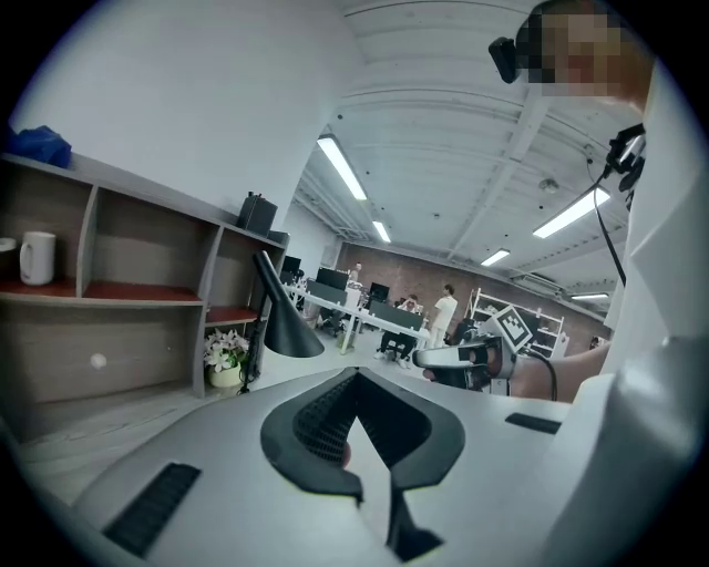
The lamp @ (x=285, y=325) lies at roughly 38cm from the camera.
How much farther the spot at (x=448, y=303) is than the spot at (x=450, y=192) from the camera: 107cm.
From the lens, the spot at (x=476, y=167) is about 149cm away.
